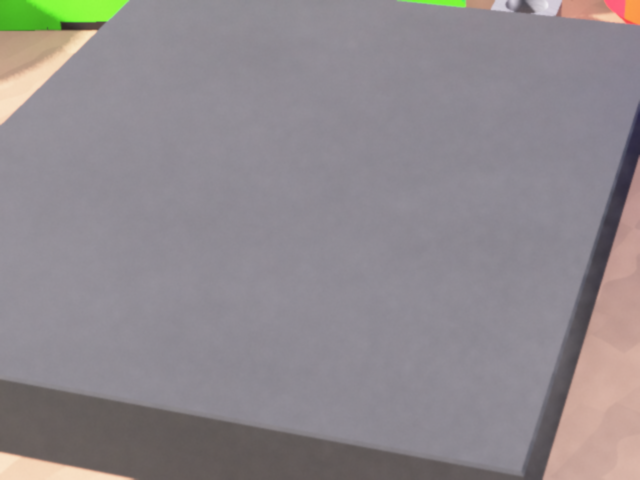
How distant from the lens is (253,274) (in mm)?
426

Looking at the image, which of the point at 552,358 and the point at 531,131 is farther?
the point at 531,131

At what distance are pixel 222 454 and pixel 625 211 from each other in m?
0.182

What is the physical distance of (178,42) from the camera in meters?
0.554

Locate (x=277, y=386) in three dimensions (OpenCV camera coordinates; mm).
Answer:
(-11, 37, 383)

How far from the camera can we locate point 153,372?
38.9 cm

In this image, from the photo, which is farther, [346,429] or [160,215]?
[160,215]

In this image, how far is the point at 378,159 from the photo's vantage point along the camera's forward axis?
47.8 centimetres

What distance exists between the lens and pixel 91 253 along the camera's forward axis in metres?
0.437

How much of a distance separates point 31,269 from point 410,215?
0.363ft

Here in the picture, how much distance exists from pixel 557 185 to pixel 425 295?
71 mm

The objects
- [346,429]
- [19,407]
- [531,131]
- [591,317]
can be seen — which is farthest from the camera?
[531,131]

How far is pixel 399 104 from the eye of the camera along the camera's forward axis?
508mm

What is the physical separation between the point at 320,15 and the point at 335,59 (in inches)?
1.50

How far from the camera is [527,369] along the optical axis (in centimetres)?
38.5

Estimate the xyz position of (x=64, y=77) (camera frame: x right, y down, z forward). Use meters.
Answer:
(-0.089, -0.057, 0.533)

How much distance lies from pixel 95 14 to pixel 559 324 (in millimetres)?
295

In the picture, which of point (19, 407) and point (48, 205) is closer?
point (19, 407)

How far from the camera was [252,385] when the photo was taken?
0.384m

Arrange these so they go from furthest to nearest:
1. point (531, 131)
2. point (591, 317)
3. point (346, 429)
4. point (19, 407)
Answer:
point (531, 131) > point (591, 317) > point (19, 407) > point (346, 429)

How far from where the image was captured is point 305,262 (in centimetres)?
43.0

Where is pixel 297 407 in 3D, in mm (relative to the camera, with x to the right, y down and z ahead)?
(-6, 41, 376)

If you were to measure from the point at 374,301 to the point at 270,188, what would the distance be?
0.224ft
